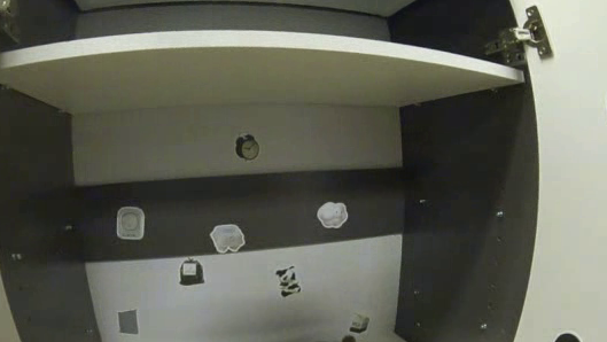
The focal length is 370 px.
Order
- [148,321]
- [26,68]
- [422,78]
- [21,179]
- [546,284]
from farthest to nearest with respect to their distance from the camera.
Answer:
[148,321]
[422,78]
[546,284]
[21,179]
[26,68]

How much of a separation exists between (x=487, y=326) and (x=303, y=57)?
15.86 inches

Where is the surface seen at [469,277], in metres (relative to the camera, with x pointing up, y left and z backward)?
(-0.148, -0.222, -0.427)

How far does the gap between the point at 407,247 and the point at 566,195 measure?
320mm

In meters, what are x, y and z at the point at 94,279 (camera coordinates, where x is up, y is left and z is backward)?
(-0.172, 0.298, -0.442)

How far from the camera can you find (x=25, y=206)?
0.262m

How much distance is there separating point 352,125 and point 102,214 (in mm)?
399

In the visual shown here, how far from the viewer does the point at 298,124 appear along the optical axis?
53.9cm

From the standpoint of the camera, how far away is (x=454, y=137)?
46.4cm

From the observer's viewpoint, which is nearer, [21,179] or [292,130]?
[21,179]

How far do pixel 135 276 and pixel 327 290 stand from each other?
29.5cm

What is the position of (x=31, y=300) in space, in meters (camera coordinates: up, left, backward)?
(-0.124, 0.238, -0.239)

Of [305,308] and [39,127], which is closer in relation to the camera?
[39,127]

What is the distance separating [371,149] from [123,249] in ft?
1.344

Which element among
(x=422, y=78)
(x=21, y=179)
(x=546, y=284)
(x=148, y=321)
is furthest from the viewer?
(x=148, y=321)

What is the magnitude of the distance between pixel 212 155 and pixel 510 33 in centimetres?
42.1

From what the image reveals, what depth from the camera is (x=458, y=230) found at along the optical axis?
18.05 inches

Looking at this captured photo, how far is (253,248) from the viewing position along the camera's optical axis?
0.514 m

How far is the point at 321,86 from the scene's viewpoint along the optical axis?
0.415m

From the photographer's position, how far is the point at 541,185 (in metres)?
0.323

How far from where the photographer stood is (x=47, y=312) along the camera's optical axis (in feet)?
0.881

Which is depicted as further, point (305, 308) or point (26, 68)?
point (305, 308)

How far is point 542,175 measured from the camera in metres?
0.320
